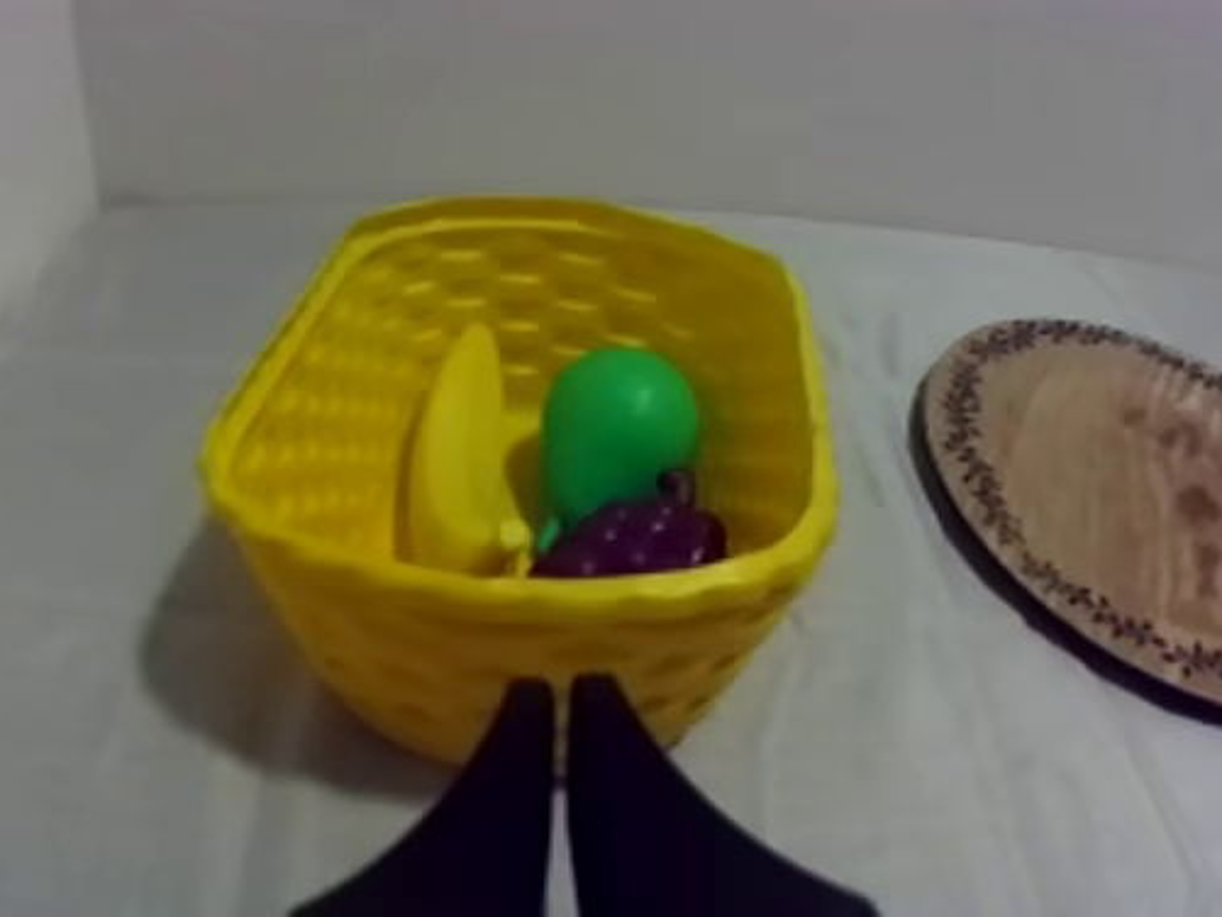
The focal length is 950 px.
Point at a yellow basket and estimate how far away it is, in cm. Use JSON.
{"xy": [452, 645], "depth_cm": 23.3}
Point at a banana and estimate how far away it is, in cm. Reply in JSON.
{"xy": [459, 457], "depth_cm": 35.5}
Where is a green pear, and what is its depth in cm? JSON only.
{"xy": [623, 428], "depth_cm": 36.5}
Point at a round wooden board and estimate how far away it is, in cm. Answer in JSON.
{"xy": [1162, 508], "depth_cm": 40.0}
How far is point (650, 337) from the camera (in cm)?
40.8
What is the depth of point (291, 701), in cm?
32.7
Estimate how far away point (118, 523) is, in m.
0.399
